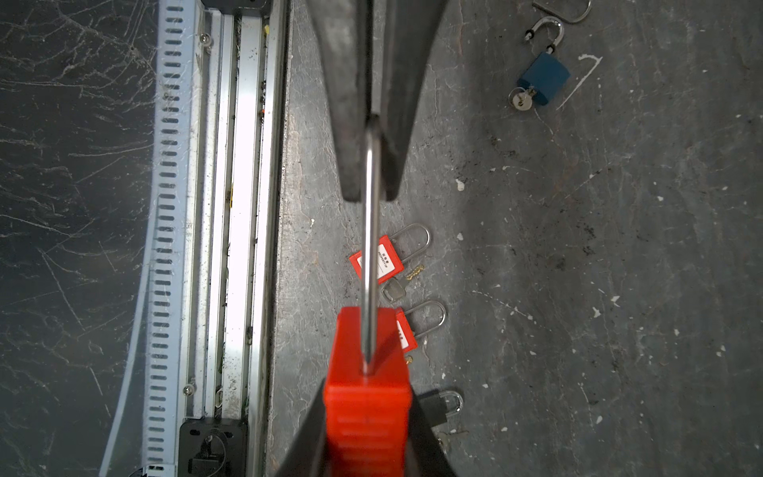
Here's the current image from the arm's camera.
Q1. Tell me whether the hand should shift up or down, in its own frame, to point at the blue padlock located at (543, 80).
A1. up

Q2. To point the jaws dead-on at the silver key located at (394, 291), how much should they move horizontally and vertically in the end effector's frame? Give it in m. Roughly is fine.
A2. 0.03 right, 0.09 down

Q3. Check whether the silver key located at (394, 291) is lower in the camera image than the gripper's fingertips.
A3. No.

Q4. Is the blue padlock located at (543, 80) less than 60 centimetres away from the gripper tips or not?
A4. Yes.

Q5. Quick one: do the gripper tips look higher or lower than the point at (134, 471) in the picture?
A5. Higher.

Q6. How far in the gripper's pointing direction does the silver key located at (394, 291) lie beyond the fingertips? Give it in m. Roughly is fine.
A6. 0.17

